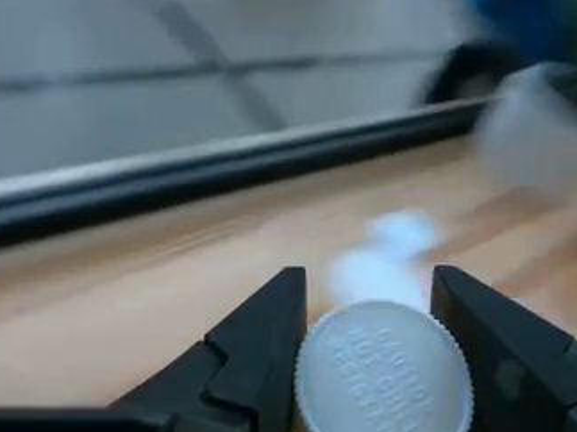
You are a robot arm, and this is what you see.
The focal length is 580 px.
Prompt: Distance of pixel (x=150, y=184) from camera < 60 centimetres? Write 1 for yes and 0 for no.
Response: 1

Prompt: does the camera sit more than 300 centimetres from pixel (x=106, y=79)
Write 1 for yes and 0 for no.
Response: 0

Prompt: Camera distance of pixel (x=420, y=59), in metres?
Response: Around 2.934 metres.

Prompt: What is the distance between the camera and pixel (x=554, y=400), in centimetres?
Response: About 5.9 centimetres from the camera.

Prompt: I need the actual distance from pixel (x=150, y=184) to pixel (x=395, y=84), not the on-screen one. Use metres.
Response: Roughly 2.455 metres.

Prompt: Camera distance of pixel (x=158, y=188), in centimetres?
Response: 32.6 centimetres from the camera.

